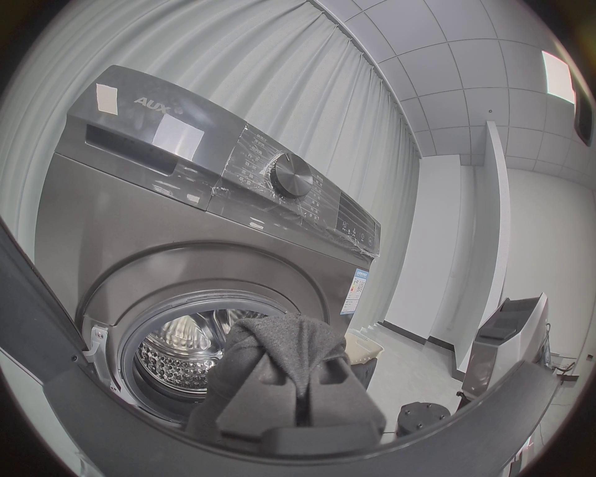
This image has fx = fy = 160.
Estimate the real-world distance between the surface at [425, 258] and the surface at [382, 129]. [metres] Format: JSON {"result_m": 1.804}
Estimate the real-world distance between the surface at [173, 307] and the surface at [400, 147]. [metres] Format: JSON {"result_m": 2.519}
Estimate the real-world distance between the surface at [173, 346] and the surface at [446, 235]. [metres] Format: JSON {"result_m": 2.915}
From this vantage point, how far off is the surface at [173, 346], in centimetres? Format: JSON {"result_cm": 35.7}
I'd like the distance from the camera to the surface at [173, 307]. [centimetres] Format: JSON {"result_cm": 15.4}
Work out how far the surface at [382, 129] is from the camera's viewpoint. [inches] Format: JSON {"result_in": 54.6}
